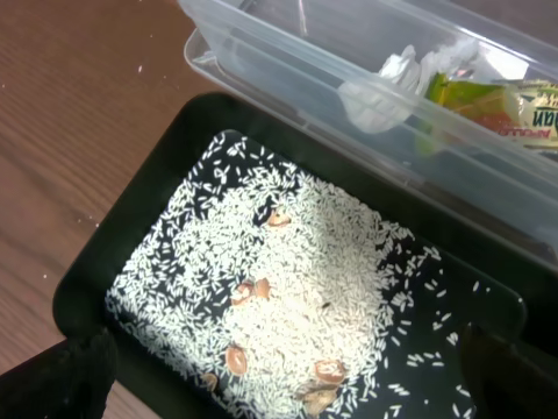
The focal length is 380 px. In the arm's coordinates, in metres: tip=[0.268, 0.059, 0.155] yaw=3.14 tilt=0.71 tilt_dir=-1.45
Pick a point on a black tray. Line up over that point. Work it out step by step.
Black tray: pixel (215, 112)
Where the gripper would land: (309, 320)
Error right in the image ≈ -0.065 m
Error up in the image ≈ 0.145 m
Image right, in the arm's axes = (cos(yaw), sin(yaw)) = (cos(3.14), sin(3.14)) = (-1.000, 0.002)
Image up, in the arm's axes = (-sin(yaw), cos(yaw)) = (-0.002, -1.000)
Move = error right * image right + error up * image up = -0.065 * (-1.000, 0.002) + 0.145 * (-0.002, -1.000) = (0.065, -0.145) m
Goal = tip + move = (0.268, 0.059) + (0.065, -0.145) = (0.333, -0.086) m
Length of the move = sqrt(0.065^2 + (-0.145)^2) = 0.159 m
Lined up before moving (within 0.02 m)? 0.159 >= 0.02, so no
